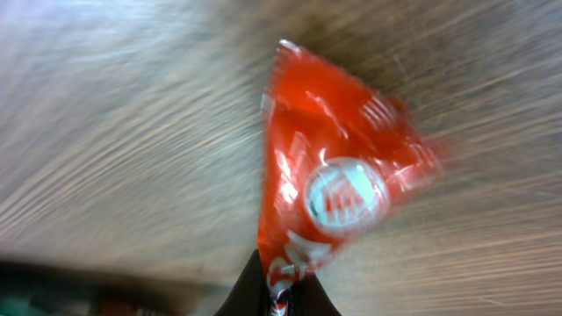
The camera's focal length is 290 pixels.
> How much distance separates the camera from the spot at x=493, y=168? (in centimeters)
Estimated at 6.4 centimetres.
> The spot at x=53, y=124 and the spot at x=333, y=204: distance? (in centimeters)
Around 6.7 centimetres.
> Tell me the distance from the viewpoint to the spot at x=16, y=216. (in centimeters)
The spot at x=16, y=216 sits about 10.1 centimetres away.
> Is the camera closer to the spot at x=558, y=229 than to the spot at x=343, y=290? Answer yes or no.
Yes
> How far does the spot at x=13, y=176 lie from the point of view of this shot? (in centimeters)
It's about 8.1 centimetres away.
